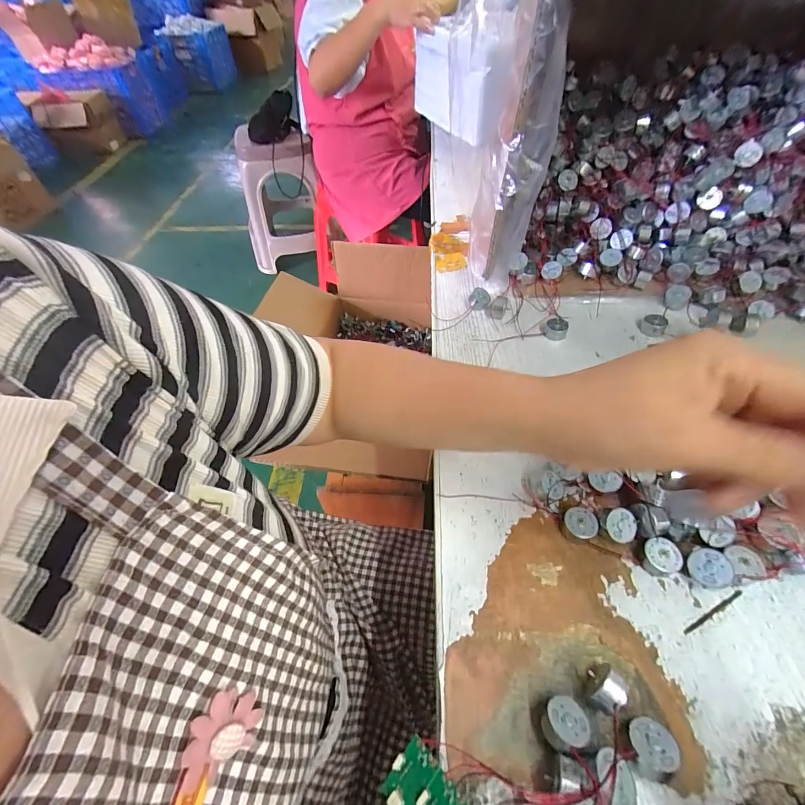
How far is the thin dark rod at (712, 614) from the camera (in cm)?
24.4
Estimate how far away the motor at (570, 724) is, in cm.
21.2
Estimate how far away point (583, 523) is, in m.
0.272
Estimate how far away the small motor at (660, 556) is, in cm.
26.2
